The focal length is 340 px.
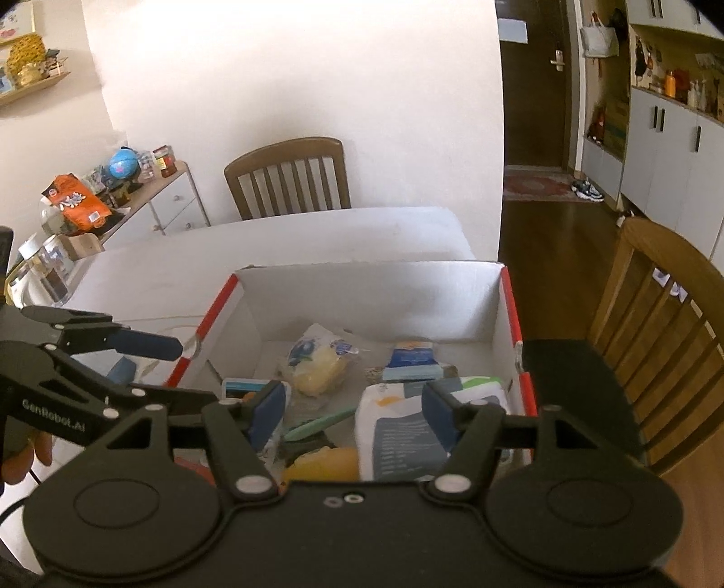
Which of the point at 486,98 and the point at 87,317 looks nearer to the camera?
the point at 87,317

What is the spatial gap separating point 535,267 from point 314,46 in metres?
1.479

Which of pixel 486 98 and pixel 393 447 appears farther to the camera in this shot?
pixel 486 98

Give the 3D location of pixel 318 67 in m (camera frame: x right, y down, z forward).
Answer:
(-0.127, -0.849, 0.954)

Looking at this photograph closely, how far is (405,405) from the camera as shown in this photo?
242mm

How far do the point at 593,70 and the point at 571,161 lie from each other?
90.1 centimetres

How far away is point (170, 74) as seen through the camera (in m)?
0.951

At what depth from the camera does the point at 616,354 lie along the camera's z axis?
59.7 cm

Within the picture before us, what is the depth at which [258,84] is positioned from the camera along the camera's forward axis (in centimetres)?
100.2

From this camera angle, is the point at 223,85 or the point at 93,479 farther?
the point at 223,85

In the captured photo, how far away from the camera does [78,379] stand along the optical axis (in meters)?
0.115

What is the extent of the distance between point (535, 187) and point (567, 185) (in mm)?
336

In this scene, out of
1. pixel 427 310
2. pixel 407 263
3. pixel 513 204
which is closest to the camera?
pixel 407 263

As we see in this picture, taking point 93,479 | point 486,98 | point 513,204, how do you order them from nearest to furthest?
point 93,479
point 486,98
point 513,204

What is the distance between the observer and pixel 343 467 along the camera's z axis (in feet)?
0.761

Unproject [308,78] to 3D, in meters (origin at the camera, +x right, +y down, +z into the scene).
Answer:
(-0.164, -0.824, 0.984)

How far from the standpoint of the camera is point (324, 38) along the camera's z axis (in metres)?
0.878

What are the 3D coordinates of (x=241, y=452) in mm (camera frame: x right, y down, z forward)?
(-25, 31, 66)

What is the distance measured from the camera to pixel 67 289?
63.6 cm

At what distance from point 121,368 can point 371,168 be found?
1095mm

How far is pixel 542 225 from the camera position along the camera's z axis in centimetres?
189.1

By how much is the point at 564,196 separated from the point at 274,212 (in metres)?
2.131

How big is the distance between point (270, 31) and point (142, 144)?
76.6cm
